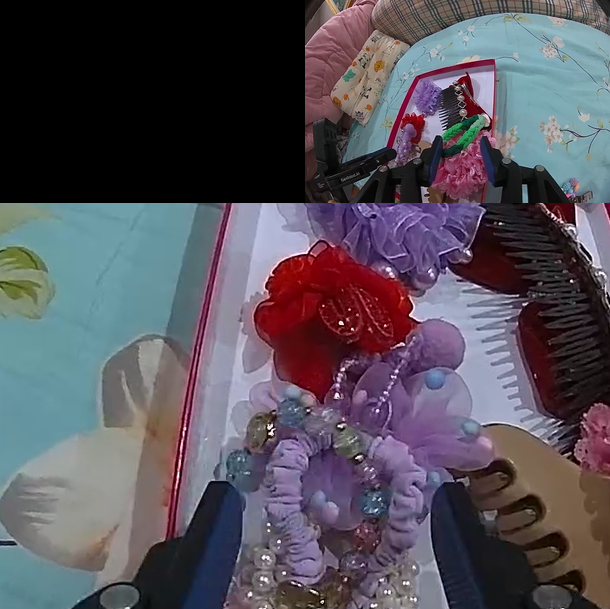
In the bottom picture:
Which of the lilac scrunchie at (x=325, y=553) and the red flower at (x=329, y=310) is at the front, depth-wise? Tell me briefly.
=> Should be the lilac scrunchie.
narrower than 0.03 metres, the red flower at (x=329, y=310)? Answer yes or no.
=> no
